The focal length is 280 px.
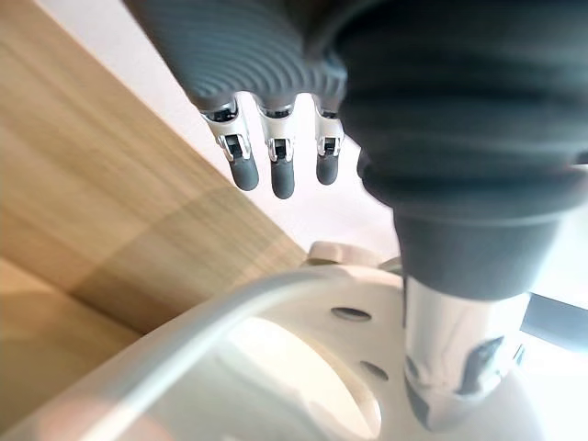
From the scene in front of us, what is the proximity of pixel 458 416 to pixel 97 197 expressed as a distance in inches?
5.78

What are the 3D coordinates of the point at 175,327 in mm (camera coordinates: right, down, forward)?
(-42, 33, 92)

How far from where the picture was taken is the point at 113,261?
0.363 ft

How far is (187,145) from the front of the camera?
11.5 centimetres

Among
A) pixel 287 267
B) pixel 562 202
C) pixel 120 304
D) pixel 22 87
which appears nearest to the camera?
pixel 562 202

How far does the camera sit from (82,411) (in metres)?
0.057

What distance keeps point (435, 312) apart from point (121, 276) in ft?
0.379

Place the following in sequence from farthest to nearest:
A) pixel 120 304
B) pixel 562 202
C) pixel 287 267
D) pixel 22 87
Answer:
1. pixel 287 267
2. pixel 120 304
3. pixel 22 87
4. pixel 562 202

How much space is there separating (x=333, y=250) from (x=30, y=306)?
118mm

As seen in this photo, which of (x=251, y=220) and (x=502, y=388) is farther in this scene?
(x=251, y=220)

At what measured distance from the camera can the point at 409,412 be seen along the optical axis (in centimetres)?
14.7

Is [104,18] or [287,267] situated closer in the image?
[104,18]

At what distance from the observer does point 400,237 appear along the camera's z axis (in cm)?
6.8

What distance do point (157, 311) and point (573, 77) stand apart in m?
0.144

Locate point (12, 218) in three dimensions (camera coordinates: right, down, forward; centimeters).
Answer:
(-9.8, -0.4, 9.3)

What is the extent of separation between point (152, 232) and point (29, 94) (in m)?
0.059

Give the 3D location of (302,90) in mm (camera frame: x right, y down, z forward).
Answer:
(0, -40, 79)

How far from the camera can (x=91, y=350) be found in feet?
0.340

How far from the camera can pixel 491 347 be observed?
0.065m

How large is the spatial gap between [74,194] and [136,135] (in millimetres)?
31

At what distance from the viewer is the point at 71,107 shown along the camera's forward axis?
9.5cm

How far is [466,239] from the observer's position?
5.5 centimetres

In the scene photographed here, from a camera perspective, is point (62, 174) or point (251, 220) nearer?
point (62, 174)
